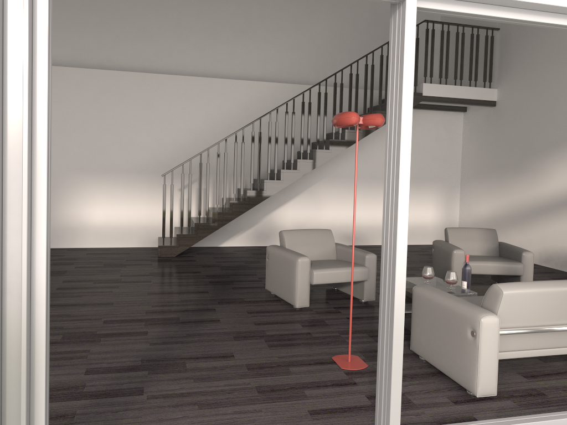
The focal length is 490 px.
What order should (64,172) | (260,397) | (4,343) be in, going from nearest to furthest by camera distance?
1. (4,343)
2. (260,397)
3. (64,172)

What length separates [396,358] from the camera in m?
2.30

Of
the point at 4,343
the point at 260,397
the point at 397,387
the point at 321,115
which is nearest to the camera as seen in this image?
the point at 4,343

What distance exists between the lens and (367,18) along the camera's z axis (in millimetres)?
10388

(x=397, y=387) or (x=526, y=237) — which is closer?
(x=397, y=387)

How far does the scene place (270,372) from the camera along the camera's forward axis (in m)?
3.35

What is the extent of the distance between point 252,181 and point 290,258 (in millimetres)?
3137

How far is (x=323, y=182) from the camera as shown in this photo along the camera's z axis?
30.4ft

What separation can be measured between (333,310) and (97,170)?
17.0 ft

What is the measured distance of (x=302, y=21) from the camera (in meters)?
10.0

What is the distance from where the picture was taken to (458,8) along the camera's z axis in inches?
93.5

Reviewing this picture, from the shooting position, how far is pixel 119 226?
840 centimetres

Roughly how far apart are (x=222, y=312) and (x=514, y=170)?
20.0 ft

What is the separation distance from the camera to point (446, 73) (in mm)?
8697

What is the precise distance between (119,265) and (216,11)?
17.8 ft

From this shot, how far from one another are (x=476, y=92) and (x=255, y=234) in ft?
15.6

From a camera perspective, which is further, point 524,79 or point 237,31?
point 237,31

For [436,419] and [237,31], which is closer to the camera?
[436,419]

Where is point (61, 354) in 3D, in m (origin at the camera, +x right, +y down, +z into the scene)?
(-1.61, 1.17, 3.56)

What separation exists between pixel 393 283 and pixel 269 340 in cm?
195

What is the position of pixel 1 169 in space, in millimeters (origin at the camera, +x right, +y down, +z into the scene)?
(-1059, -92, 1845)

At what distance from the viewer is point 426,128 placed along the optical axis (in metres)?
9.74

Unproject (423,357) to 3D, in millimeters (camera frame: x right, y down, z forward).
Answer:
(1018, 1192, 3571)
